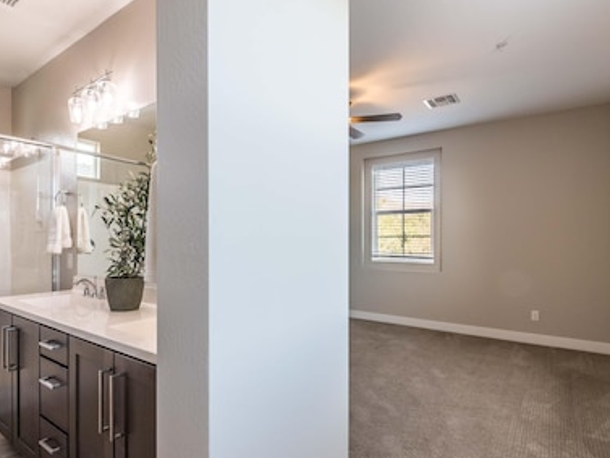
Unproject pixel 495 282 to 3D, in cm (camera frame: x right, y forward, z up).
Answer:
(226, 511, -69)

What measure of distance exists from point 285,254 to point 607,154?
4773 millimetres

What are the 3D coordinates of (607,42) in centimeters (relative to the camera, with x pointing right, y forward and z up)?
(216, 333, 134)

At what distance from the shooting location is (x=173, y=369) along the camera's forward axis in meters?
0.93

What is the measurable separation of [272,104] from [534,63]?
3.33 metres

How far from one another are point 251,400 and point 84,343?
31.9 inches

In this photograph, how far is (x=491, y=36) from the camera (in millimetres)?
3138

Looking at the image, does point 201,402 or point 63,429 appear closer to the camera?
point 201,402

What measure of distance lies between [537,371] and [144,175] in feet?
12.7

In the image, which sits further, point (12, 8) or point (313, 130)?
point (12, 8)

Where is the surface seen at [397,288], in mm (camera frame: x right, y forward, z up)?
(1238, 5719, -886)

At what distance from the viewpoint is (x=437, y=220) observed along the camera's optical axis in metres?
5.51

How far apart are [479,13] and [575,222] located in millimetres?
2960

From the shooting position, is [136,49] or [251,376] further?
[136,49]

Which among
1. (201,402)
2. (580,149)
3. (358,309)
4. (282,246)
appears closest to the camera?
(201,402)

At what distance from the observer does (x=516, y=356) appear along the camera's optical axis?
14.1 ft

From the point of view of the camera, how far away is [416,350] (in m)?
4.42

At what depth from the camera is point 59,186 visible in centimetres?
273

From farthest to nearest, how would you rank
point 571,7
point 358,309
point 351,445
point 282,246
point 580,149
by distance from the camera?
point 358,309, point 580,149, point 571,7, point 351,445, point 282,246

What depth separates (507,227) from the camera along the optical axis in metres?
5.09

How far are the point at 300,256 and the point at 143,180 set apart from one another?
4.47ft

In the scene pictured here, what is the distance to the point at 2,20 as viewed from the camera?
261 cm

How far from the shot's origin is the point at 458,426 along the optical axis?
104 inches
